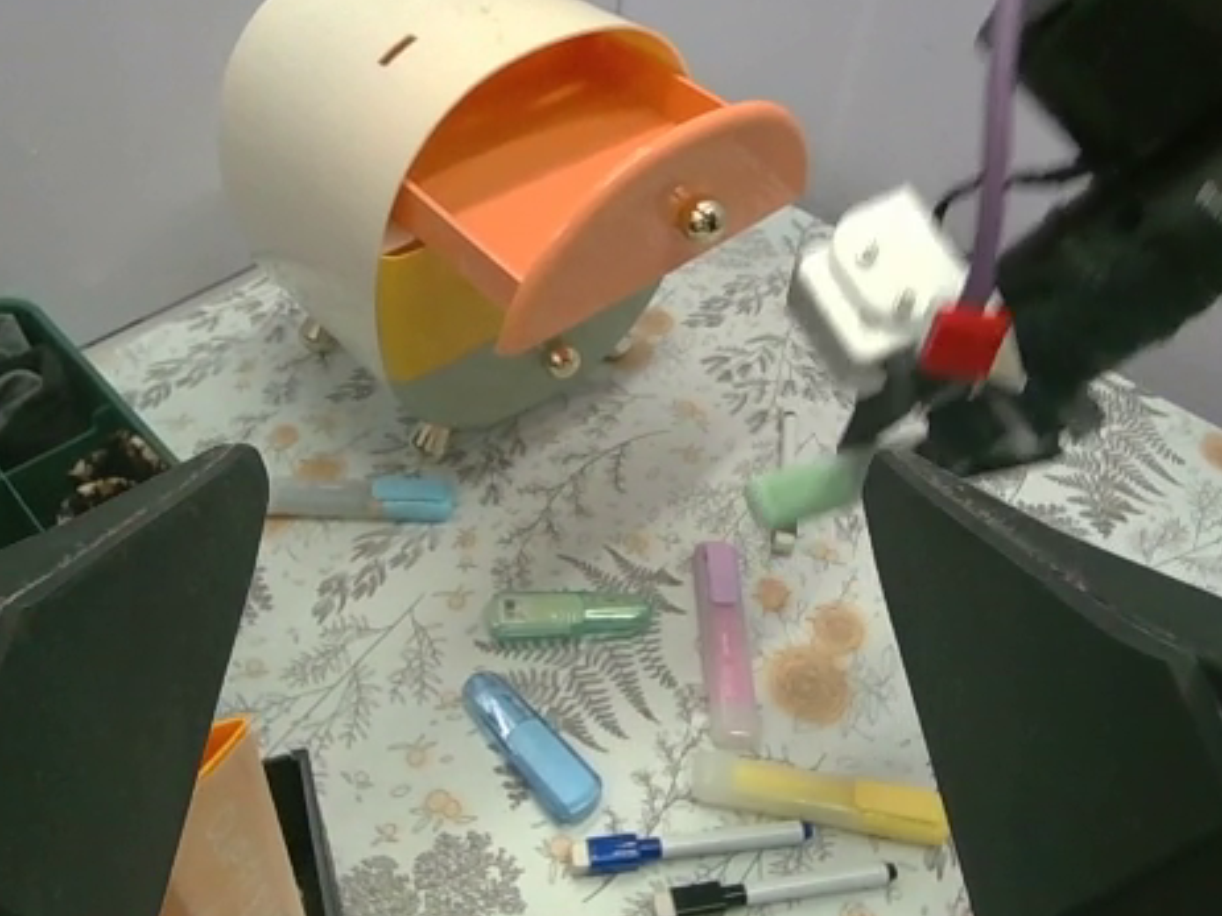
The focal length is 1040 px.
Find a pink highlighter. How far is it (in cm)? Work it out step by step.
Location: (732, 695)
Endpoints: (711, 541), (738, 750)
Size in the image = √((738 - 711)² + (750 - 541)²) = 211 px
True size ≈ 11.5 cm
Distance = focal length × true size / size in the image = 1040 × 11.5 / 211 = 56.7 cm
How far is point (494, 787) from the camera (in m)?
0.480
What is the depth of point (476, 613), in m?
0.551
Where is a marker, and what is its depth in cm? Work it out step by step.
Location: (608, 853)
Endpoints: (572, 860), (807, 826)
Size in the image = √((807 - 572)² + (860 - 826)²) = 237 px
True size ≈ 10.8 cm
Distance = focal length × true size / size in the image = 1040 × 10.8 / 237 = 47.4 cm
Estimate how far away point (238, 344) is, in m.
0.692
